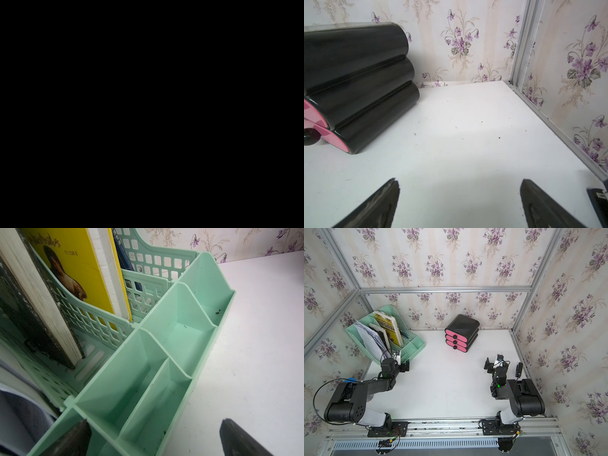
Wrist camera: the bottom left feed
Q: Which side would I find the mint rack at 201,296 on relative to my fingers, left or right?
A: With respect to the fingers, the mint rack at 201,296 is located on the right.
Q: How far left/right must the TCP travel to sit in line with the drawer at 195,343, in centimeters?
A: Relative to the jaws, the side-to-side position of the drawer at 195,343 is 5.5 cm right.
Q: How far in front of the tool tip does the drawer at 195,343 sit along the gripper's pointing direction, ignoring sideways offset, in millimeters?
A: Only counting the approach direction, the drawer at 195,343 is forward of the fingertip plane by 112 mm.
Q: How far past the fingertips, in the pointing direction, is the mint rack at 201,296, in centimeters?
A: The axial distance from the jaws to the mint rack at 201,296 is 20.1 cm.
